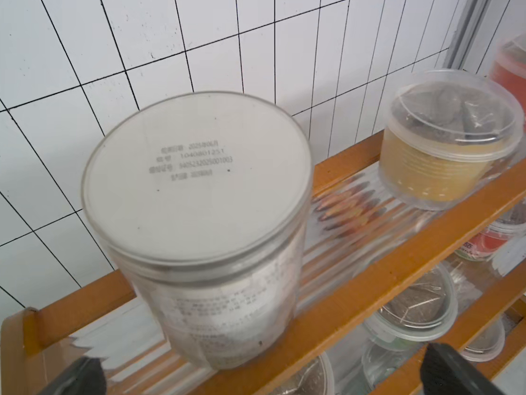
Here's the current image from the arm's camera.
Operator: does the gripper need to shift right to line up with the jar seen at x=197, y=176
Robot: no
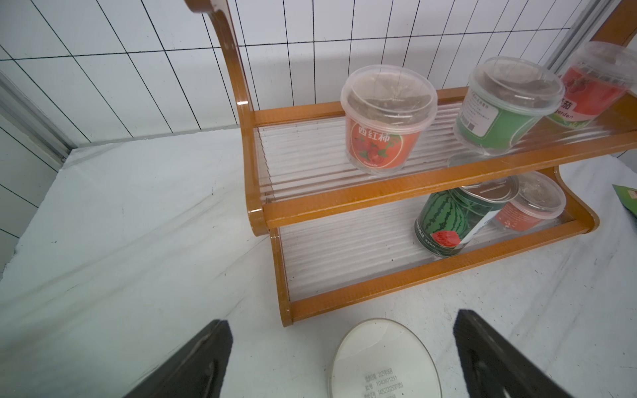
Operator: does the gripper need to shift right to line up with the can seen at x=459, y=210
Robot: yes
